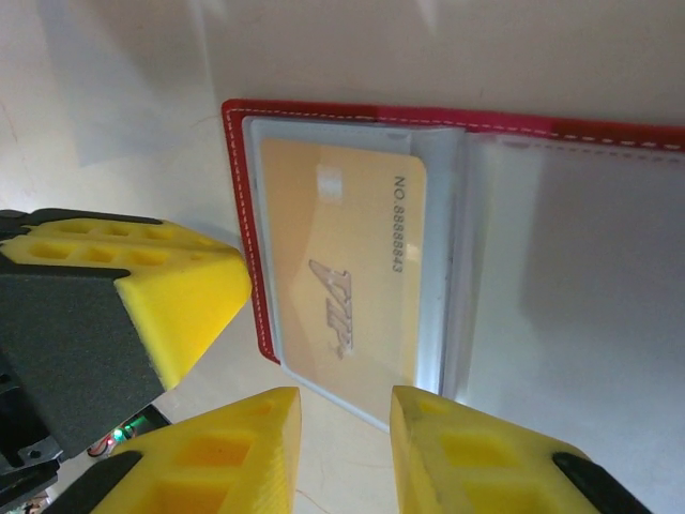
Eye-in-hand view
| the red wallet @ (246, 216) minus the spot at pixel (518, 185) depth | 0.063 metres |
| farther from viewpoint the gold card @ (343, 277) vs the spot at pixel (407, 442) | The gold card @ (343, 277) |
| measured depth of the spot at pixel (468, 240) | 0.094 metres |
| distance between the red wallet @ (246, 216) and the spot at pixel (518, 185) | 0.094 metres |
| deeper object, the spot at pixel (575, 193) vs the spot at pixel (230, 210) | The spot at pixel (230, 210) |
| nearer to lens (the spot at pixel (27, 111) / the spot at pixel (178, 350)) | The spot at pixel (178, 350) |
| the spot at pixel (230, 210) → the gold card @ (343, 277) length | 0.067 metres |
